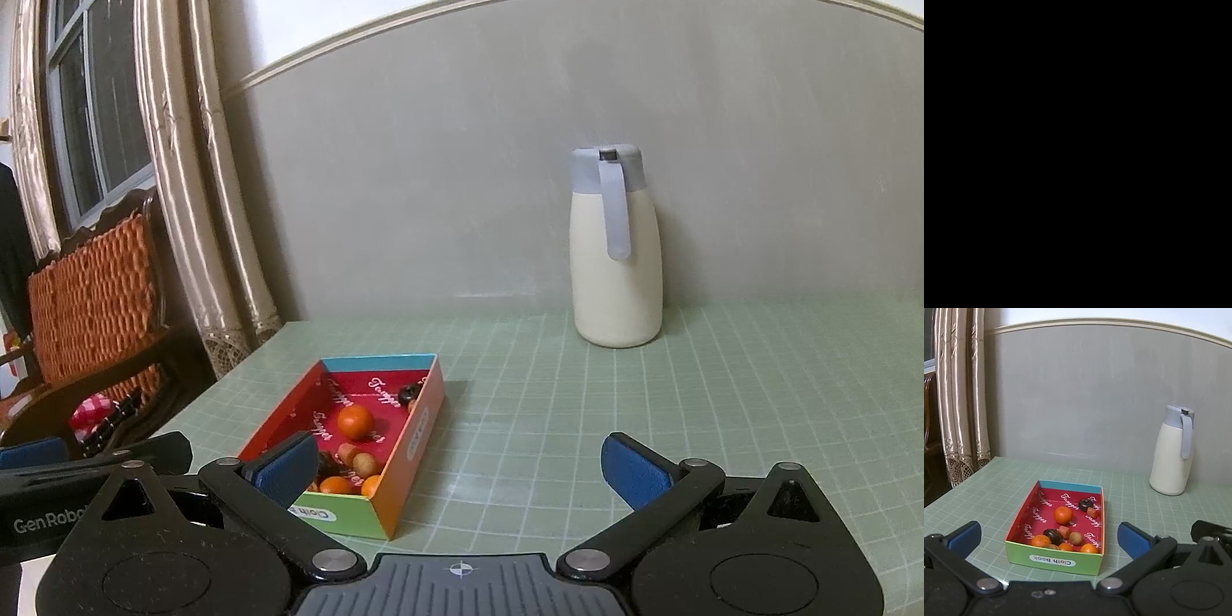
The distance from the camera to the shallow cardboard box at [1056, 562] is 0.317 m.
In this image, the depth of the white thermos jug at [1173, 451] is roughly 0.566 m.
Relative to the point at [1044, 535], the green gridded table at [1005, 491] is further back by 0.197 m.
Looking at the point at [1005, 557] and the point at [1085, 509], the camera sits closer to the point at [1005, 557].
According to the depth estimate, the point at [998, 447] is 0.863 m from the camera.
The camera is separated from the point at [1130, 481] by 0.691 m.
